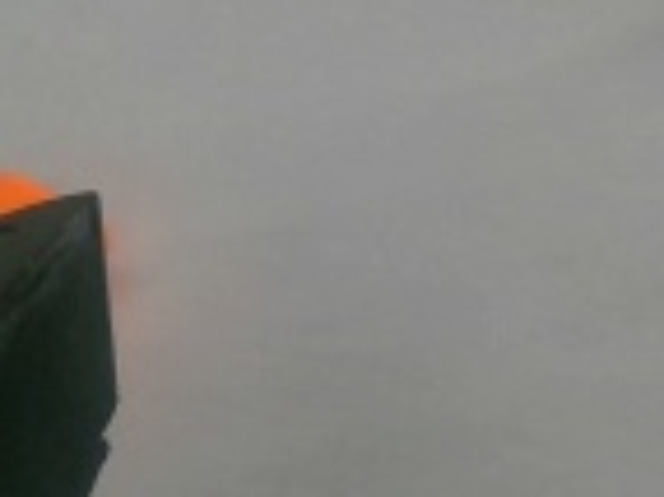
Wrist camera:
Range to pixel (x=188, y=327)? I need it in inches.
7.1 inches
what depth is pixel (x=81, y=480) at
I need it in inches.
3.5 inches
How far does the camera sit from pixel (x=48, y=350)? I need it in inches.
3.3 inches
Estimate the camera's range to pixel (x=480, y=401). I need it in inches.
6.8 inches
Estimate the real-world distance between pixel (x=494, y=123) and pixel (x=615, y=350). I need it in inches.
2.2 inches
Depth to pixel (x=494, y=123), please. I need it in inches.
8.2 inches
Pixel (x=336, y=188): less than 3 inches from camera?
no
